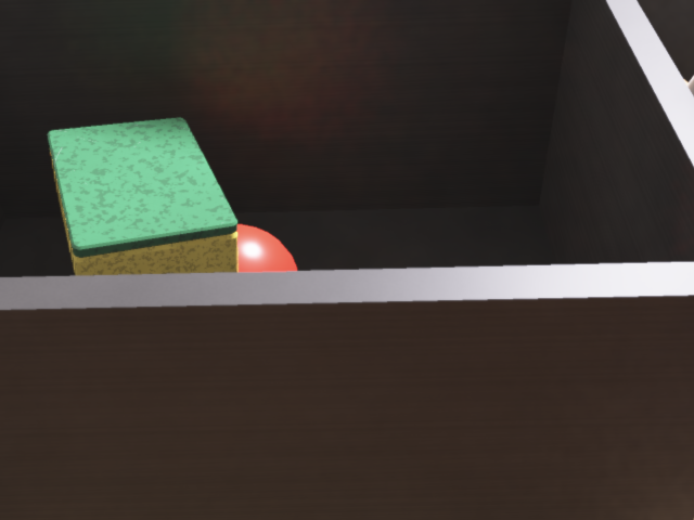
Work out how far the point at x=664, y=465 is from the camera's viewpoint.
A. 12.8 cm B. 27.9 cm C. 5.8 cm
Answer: B.
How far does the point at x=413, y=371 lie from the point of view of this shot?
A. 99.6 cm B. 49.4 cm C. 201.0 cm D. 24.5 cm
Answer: D.
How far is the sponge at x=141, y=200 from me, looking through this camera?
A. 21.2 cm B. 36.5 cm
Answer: B.
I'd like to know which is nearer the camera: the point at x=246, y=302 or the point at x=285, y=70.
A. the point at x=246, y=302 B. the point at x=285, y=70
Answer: A.
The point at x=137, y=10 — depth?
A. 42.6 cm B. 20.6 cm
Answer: A.
